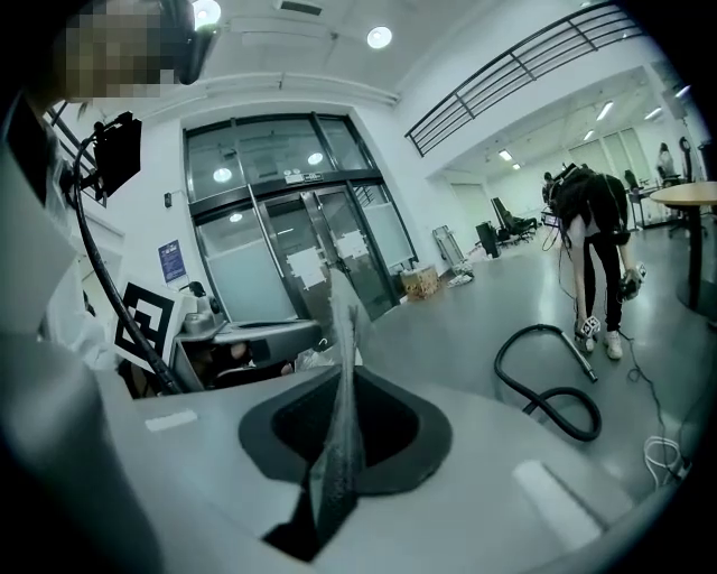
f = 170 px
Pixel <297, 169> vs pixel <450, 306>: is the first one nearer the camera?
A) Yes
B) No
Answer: B
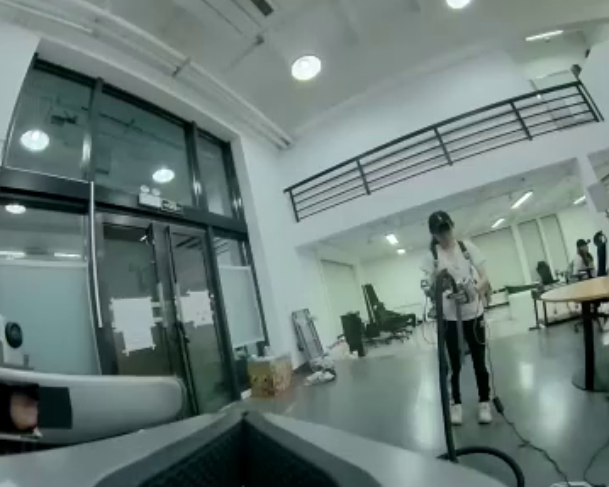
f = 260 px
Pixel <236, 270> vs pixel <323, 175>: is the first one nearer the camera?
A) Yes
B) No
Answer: A
